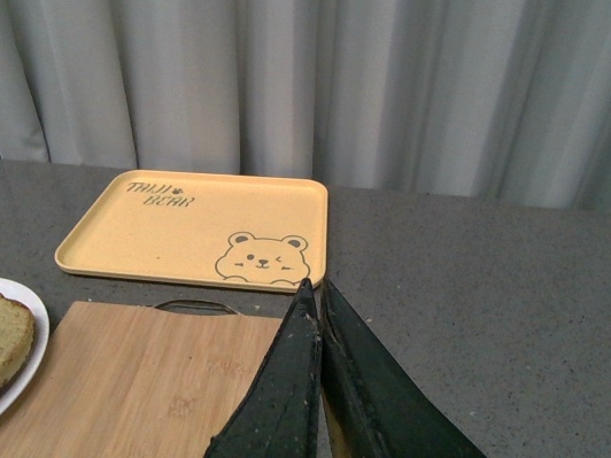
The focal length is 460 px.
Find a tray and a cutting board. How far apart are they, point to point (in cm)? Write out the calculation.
Tray: at (231, 231), depth ≈ 57.7 cm
Cutting board: at (141, 382), depth ≈ 36.8 cm
Offset across the image ≈ 11.8 cm
Depth offset = 57.7 − 36.8 = 20.9 cm
Distance = √(offset across the image² + depth offset²) = √(11.8² + 20.9²) = 24.0 cm
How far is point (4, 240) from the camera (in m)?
0.567
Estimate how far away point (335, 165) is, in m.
0.701
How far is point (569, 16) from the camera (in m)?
0.550
